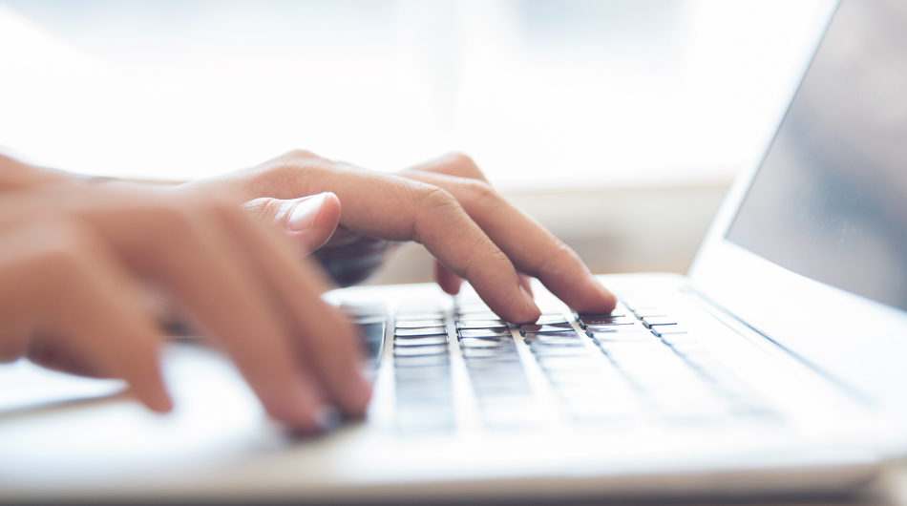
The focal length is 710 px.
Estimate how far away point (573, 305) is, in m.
0.246
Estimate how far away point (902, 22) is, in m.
0.199
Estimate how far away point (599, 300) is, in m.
0.239
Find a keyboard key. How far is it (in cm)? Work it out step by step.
Location: (614, 328)
Endpoints: (586, 330), (646, 328)
Size in pixels = sqrt((646 - 586)**2 + (330 - 328)**2) = 60 px
True size ~ 1.8 cm
Distance from the camera = focal length * true size / size in pixels = 710 * 1.8 / 60 = 21.3 cm
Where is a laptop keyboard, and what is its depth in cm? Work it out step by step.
Location: (566, 358)
Endpoints: (368, 347), (776, 415)
Size in pixels = sqrt((776 - 368)**2 + (415 - 347)**2) = 414 px
True size ~ 10.1 cm
Distance from the camera = focal length * true size / size in pixels = 710 * 10.1 / 414 = 17.3 cm
